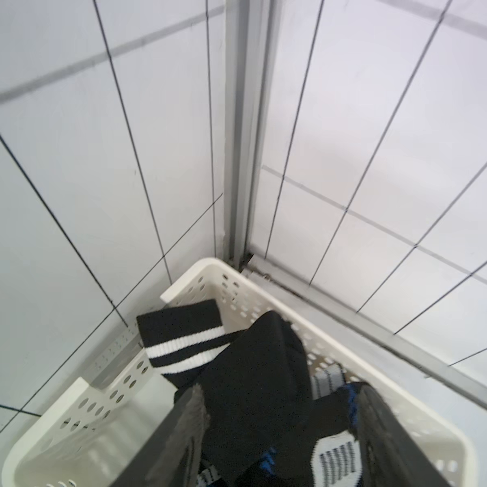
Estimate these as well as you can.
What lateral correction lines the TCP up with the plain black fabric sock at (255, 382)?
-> 12 mm to the left
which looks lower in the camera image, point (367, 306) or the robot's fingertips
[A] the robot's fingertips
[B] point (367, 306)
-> [A]
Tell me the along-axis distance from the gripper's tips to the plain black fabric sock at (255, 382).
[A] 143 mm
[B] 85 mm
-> [B]
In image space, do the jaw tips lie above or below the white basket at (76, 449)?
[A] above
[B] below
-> [A]
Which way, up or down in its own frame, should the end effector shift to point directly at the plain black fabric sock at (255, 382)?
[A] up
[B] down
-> [B]
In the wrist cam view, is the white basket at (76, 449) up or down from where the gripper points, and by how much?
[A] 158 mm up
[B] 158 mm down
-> [B]
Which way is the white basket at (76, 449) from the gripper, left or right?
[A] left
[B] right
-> [A]
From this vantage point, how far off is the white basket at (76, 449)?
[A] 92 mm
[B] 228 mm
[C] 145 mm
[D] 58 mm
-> [B]
